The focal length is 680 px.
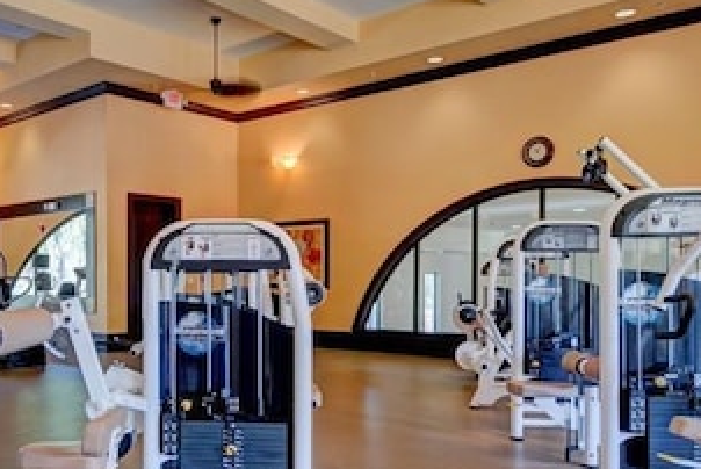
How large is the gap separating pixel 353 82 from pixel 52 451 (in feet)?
26.6

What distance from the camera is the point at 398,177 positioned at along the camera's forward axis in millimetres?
9517

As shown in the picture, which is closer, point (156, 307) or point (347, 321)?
point (156, 307)

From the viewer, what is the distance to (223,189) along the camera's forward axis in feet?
35.6

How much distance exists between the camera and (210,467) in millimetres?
2917

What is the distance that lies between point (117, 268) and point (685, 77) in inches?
280

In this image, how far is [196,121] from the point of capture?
34.2 feet

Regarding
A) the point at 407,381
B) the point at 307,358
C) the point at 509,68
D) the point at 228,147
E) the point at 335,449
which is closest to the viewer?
the point at 307,358

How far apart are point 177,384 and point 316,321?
284 inches

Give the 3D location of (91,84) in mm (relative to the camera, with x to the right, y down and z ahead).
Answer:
(-3645, -2085, 9096)

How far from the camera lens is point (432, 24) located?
323 inches

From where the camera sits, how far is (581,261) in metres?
7.31

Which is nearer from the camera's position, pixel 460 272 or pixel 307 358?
pixel 307 358

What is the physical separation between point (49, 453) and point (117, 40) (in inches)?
275

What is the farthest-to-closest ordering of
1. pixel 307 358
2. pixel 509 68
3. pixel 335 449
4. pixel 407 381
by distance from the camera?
pixel 509 68 > pixel 407 381 > pixel 335 449 > pixel 307 358

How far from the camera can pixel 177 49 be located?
9.04m

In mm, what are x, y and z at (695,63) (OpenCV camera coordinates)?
(3363, -1682, 7608)

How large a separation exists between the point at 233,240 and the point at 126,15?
624cm

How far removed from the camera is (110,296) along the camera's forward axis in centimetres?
913

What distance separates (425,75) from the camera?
30.6 ft

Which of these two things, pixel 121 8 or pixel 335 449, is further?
pixel 121 8

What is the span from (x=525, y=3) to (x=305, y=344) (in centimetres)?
591

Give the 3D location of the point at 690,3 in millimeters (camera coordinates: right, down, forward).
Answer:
(3230, -2232, 7444)
